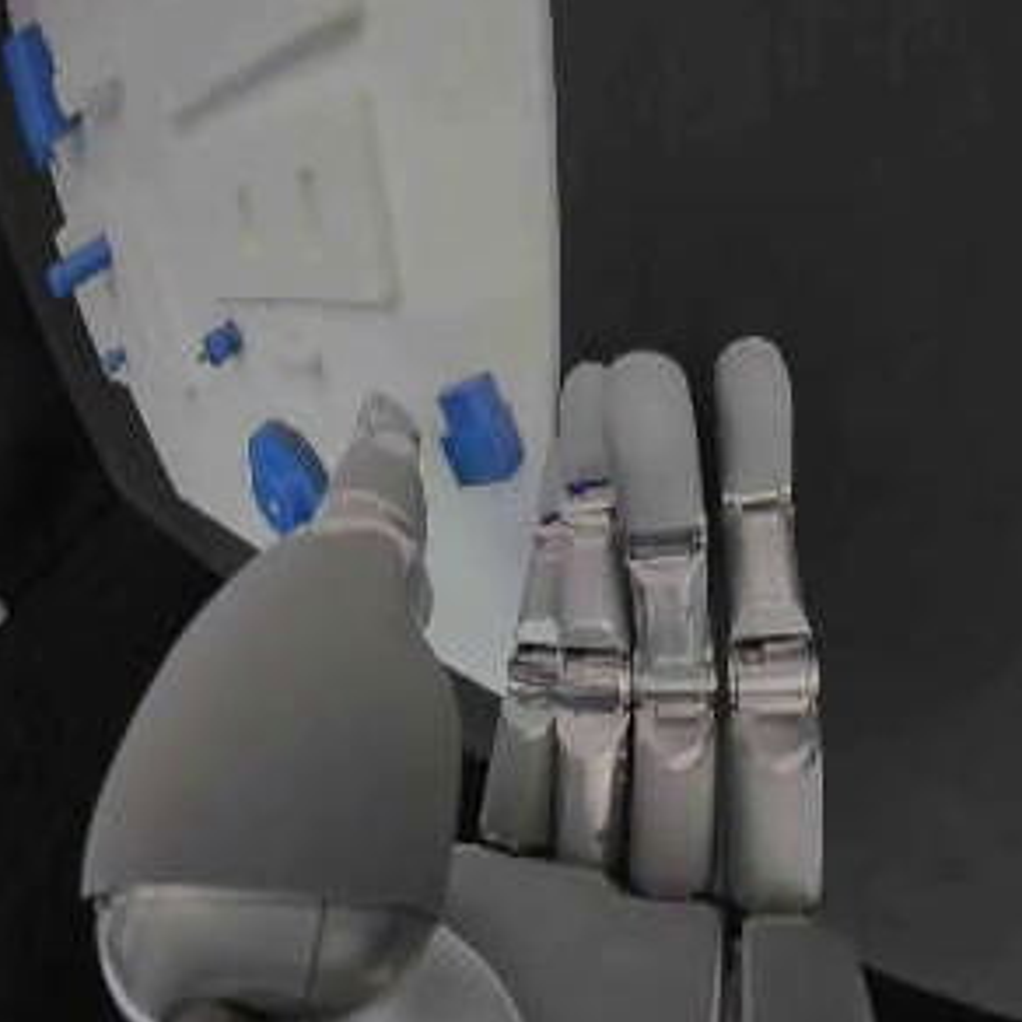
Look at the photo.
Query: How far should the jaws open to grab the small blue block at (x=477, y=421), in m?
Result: 0.023
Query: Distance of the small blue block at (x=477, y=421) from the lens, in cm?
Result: 14.1
